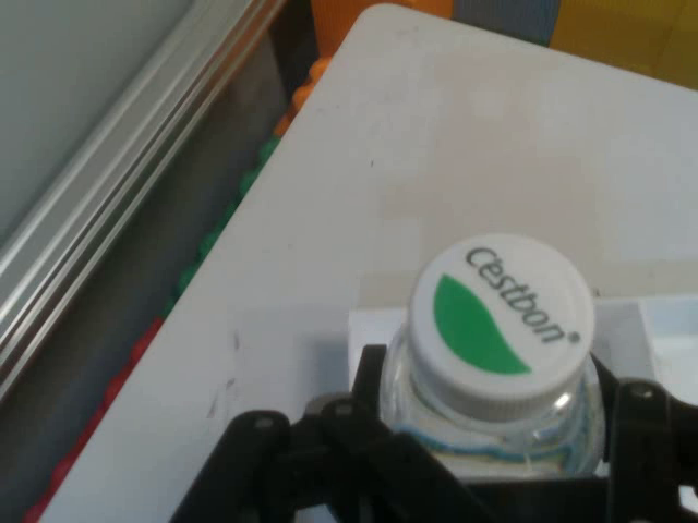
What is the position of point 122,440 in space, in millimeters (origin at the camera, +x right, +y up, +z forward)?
(-173, -138, 508)

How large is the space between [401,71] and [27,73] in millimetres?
347

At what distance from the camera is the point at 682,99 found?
2.021 feet

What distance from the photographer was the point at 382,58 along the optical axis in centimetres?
66.7

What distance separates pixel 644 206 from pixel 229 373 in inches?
14.74

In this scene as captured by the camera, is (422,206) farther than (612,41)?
No

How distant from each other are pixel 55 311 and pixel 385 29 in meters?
0.424

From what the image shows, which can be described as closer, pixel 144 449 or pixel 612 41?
pixel 144 449

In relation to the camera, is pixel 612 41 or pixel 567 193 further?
pixel 612 41

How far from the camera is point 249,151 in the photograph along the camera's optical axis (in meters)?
0.983

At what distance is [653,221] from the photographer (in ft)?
1.839

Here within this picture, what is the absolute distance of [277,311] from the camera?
1.792ft

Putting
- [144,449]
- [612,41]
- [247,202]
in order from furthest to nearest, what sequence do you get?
1. [612,41]
2. [247,202]
3. [144,449]

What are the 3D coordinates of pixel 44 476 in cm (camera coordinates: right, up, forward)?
(-31.6, -22.4, 68.9)

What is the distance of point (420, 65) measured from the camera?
65.9 cm

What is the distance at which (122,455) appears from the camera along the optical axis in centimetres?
50.3

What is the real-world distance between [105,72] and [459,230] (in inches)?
15.77

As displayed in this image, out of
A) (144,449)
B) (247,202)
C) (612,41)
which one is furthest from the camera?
(612,41)

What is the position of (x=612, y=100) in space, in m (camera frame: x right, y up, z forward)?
(0.245, 0.149, 0.620)

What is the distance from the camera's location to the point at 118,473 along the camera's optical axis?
1.633ft

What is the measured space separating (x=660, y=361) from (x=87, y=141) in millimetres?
549

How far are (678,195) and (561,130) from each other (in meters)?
0.115

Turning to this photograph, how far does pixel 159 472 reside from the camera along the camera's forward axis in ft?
1.627
